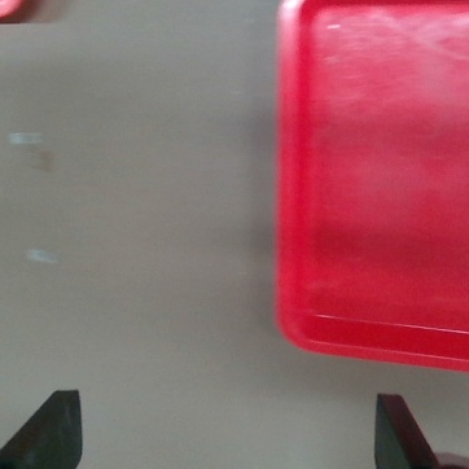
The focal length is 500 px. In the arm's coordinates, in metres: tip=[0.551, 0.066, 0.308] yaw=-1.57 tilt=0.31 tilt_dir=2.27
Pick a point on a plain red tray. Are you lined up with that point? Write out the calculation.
Plain red tray: at (463, 102)
Spot straight below the gripper: (331, 184)
Gap right in the picture: about 0.105 m
Gap up in the picture: about 0.072 m
Picture right, in the arm's axes = (cos(yaw), sin(yaw)) = (cos(-1.57), sin(-1.57)) = (0.001, -1.000)
Picture up, in the arm's axes = (-sin(yaw), cos(yaw)) = (1.000, 0.001)
Move = gap right * picture right + gap up * picture up = 0.105 * (0.001, -1.000) + 0.072 * (1.000, 0.001) = (0.072, -0.105) m
New position = tip + move = (0.551, 0.066) + (0.072, -0.105) = (0.623, -0.039) m
Distance to move = sqrt(0.072^2 + (-0.105)^2) = 0.127 m
Lined up (within 0.02 m)? 0.127 >= 0.02, so no
